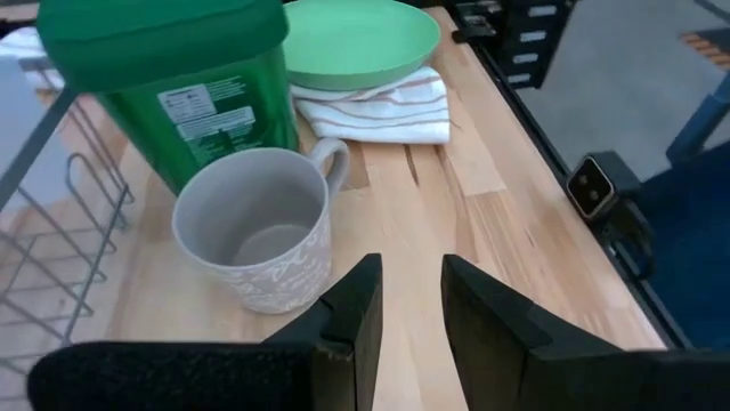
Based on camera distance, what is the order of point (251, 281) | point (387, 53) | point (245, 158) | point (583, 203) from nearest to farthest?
1. point (251, 281)
2. point (245, 158)
3. point (583, 203)
4. point (387, 53)

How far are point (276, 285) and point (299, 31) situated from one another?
408mm

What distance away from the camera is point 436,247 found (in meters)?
0.327

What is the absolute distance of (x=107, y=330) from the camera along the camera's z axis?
0.950 ft

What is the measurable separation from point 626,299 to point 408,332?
6.96 inches

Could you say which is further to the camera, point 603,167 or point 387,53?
point 387,53

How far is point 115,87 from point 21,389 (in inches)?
9.19

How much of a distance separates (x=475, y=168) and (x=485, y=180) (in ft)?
0.061

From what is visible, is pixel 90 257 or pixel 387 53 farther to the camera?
pixel 387 53

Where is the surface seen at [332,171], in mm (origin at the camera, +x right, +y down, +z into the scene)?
(-29, -31, 304)

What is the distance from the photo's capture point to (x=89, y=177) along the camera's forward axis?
39.2cm

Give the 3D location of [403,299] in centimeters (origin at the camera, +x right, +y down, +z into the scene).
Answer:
(2.8, 7.3, 29.8)

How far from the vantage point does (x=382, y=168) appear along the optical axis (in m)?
0.386

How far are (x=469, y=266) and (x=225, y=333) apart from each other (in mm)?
248

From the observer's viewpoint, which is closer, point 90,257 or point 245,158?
point 245,158

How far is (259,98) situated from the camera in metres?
0.252

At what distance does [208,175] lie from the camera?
0.267 meters

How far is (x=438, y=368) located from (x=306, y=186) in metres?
0.166

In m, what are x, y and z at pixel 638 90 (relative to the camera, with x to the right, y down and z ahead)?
(1.238, -0.543, 1.672)

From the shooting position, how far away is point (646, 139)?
4.847 ft

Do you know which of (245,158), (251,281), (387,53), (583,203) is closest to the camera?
(251,281)

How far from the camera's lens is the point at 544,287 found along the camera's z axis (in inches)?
11.80

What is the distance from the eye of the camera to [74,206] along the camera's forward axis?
0.368 meters
